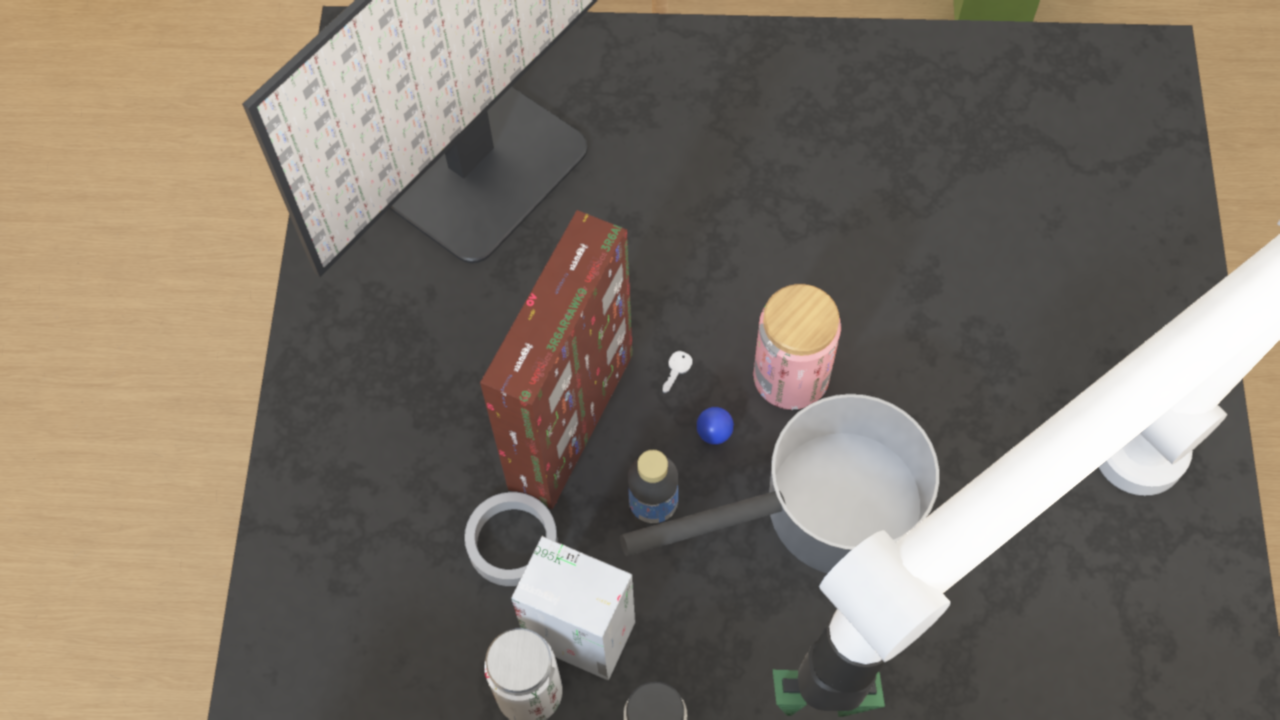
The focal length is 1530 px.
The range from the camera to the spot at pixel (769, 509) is one hundred fifty-five centimetres.
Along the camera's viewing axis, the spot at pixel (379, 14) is one hundred forty-six centimetres out.
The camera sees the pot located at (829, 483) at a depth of one hundred sixty-five centimetres.
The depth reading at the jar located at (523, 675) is one hundred forty-four centimetres.
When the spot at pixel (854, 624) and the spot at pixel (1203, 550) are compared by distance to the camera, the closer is the spot at pixel (854, 624).
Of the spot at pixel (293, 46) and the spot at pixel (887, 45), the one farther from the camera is the spot at pixel (293, 46).
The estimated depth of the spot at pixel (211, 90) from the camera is two hundred seventy-five centimetres.
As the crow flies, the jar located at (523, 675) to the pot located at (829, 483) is forty-one centimetres.
